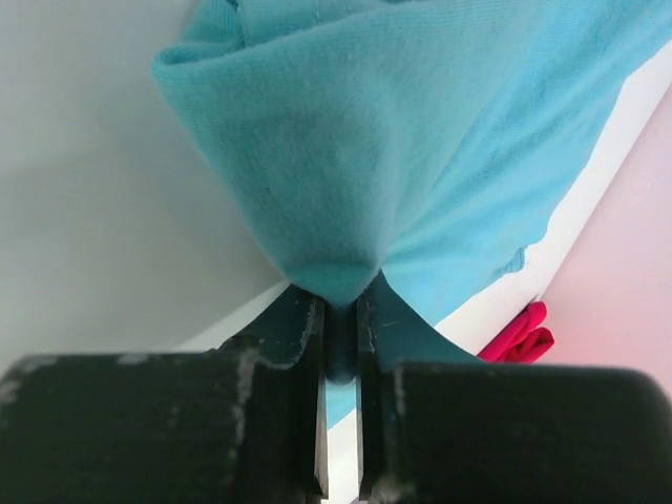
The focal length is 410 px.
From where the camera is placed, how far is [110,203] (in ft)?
0.274

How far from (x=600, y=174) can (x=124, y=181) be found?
1.291ft

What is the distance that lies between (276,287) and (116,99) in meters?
0.070

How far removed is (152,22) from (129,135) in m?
0.021

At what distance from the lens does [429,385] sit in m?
0.034

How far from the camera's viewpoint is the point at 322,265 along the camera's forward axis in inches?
4.54

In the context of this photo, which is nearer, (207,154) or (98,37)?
(98,37)

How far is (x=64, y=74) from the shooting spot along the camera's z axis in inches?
2.70

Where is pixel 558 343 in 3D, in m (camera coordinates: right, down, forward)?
(0.260, 0.107, 0.488)

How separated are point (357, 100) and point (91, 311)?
0.273 feet

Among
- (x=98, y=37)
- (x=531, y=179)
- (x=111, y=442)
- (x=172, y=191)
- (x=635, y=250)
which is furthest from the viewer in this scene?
(x=635, y=250)

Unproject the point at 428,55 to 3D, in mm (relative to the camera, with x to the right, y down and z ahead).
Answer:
(26, -60, 122)

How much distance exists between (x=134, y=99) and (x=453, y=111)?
10.7 centimetres

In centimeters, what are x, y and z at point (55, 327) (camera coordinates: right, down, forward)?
(-6.2, 1.6, 8.8)

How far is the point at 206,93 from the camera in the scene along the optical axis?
9.0 centimetres

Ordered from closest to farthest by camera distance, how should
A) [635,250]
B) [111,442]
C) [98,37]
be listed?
[111,442] < [98,37] < [635,250]

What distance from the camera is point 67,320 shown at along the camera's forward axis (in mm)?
89

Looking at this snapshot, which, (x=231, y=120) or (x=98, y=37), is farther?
(x=231, y=120)

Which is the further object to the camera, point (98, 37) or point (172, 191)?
point (172, 191)

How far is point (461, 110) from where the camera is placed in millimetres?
150

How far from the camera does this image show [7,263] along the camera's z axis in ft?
0.250

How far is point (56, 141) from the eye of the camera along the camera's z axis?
7.2cm
